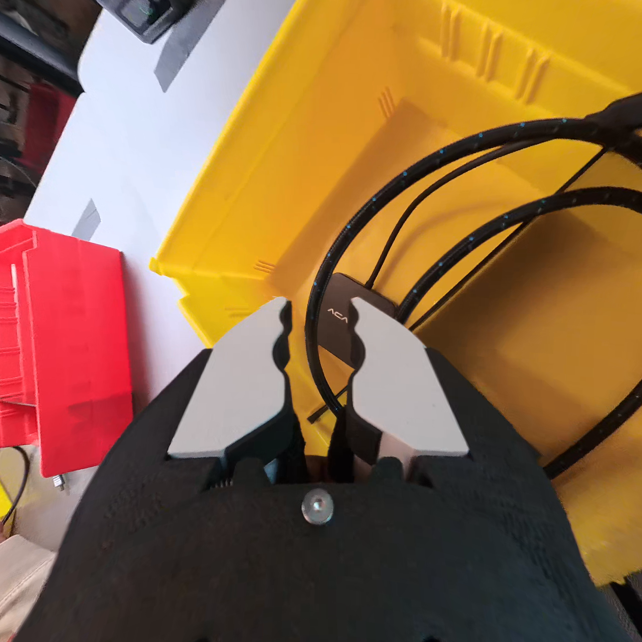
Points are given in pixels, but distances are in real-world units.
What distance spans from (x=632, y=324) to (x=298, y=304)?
222 millimetres

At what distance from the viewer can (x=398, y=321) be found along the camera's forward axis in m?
0.116

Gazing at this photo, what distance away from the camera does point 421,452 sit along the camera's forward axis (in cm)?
6.2

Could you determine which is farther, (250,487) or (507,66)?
(507,66)

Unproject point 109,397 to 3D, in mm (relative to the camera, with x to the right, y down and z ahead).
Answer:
(-273, 98, 347)

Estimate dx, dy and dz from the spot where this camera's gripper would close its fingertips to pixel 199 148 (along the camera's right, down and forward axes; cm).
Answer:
(-13.5, -18.3, 15.7)

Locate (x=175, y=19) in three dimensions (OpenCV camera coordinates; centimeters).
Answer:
(-16.3, -33.8, 30.2)

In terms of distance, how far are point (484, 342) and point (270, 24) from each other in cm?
34.4

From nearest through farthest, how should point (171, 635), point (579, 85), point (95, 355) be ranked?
point (171, 635), point (579, 85), point (95, 355)

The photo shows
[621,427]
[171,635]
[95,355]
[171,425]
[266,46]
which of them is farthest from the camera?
[95,355]

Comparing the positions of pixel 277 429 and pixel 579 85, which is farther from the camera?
pixel 579 85

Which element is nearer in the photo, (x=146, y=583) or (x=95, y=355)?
(x=146, y=583)

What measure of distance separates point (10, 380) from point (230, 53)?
53.3 cm

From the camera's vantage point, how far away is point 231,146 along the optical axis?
15.4 cm

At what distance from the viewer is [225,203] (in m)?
0.178

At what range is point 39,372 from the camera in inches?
11.20

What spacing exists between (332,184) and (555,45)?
0.477ft

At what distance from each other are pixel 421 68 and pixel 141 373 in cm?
42.9

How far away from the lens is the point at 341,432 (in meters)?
0.134

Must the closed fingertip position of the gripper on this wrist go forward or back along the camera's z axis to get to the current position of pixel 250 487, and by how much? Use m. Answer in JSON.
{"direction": "back", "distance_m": 0.091}

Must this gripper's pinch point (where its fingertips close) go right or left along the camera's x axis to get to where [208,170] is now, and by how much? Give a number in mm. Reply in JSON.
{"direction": "left", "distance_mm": 64}

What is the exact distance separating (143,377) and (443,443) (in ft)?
1.326

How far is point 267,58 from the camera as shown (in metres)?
0.136

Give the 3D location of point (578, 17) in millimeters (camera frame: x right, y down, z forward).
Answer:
(90, -106, 94)

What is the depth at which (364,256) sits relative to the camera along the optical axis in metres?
0.220

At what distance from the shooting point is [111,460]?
0.060m

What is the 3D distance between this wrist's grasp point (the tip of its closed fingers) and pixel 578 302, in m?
0.159
